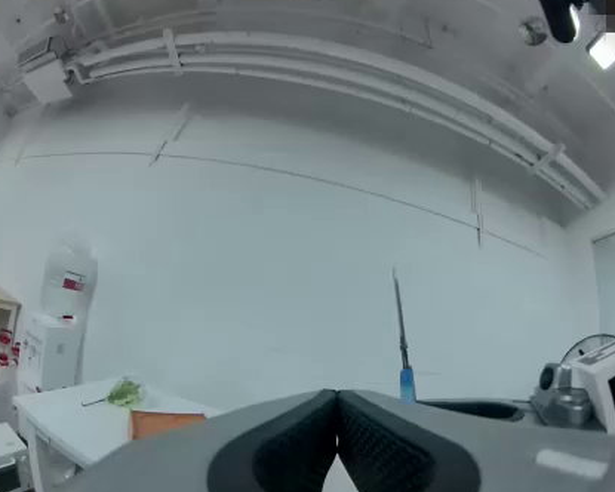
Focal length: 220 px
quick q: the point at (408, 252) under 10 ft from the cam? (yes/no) Yes.
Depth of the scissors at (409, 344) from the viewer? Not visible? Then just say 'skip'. skip
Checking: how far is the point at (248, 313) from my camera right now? 3.9 ft.
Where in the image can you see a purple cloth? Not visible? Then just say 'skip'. skip
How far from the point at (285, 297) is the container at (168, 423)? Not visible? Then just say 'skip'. 2.7 ft.
